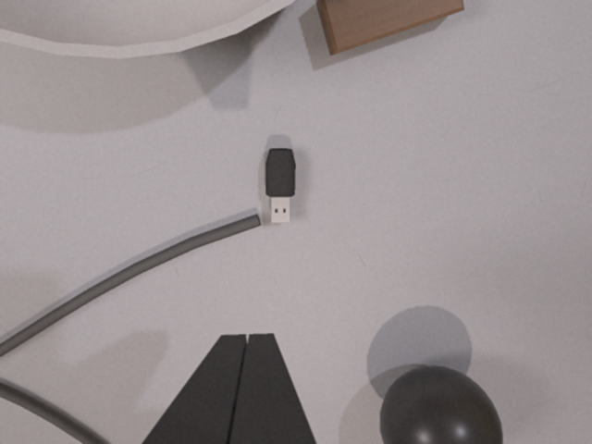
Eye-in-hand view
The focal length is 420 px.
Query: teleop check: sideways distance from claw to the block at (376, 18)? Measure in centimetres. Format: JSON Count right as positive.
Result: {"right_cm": 4.5}
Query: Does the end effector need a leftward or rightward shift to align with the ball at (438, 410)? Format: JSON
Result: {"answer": "right"}
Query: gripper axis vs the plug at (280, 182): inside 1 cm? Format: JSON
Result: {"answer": false}
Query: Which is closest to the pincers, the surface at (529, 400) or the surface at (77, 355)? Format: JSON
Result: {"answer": "surface at (77, 355)"}
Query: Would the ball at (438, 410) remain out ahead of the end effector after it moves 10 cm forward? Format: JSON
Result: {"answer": false}
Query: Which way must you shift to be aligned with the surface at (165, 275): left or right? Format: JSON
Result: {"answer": "left"}
